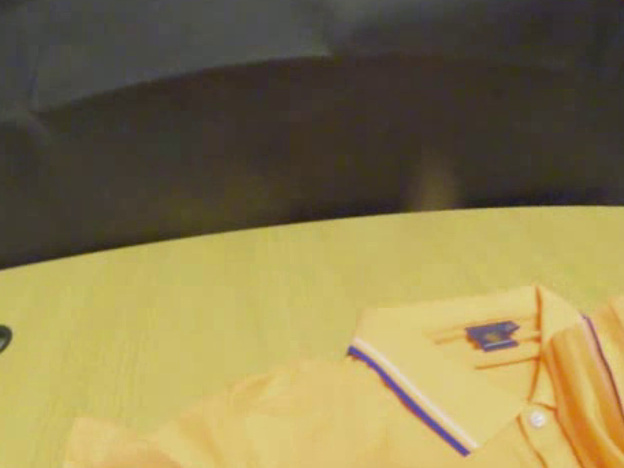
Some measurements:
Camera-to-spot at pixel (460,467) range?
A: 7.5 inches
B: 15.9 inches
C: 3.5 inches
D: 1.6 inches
A
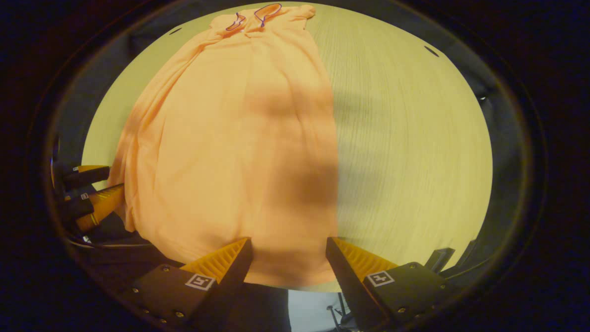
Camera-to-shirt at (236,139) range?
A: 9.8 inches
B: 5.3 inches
B
